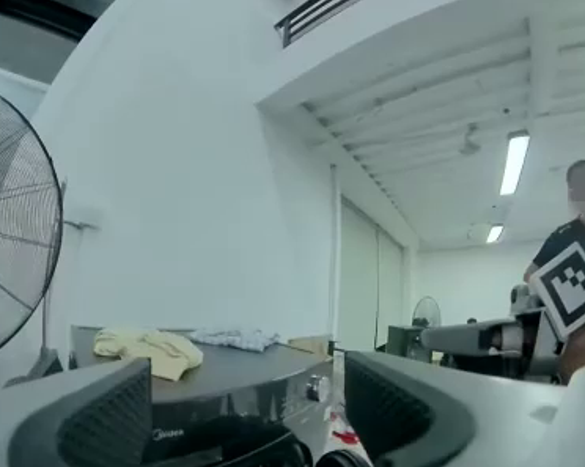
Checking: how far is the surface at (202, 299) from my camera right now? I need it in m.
1.12 meters.
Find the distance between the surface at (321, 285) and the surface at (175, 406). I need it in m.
1.85 meters.
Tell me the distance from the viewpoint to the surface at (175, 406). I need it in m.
0.26 meters.
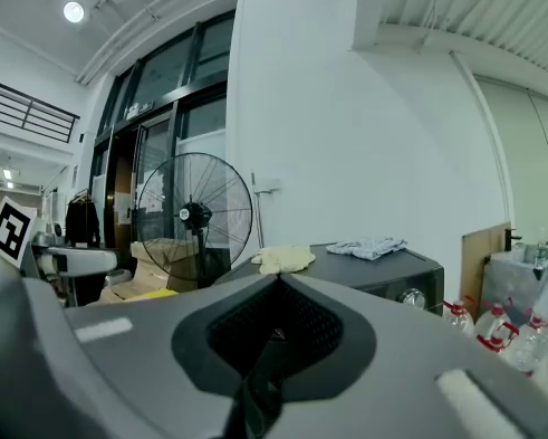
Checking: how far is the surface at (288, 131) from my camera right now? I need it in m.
1.10 meters.
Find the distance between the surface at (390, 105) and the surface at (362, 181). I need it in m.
0.64 meters.
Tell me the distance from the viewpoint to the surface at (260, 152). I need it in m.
1.17 meters.
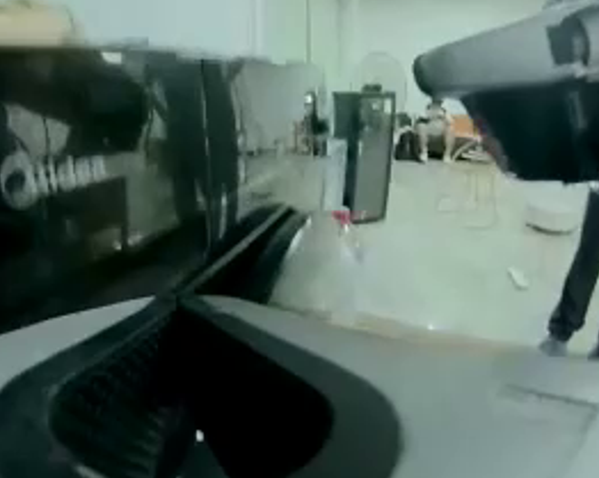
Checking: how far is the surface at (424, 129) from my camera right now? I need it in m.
5.30 meters.
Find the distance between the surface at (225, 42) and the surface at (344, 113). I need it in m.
1.40 meters.
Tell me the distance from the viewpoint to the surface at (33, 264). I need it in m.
0.11 meters.
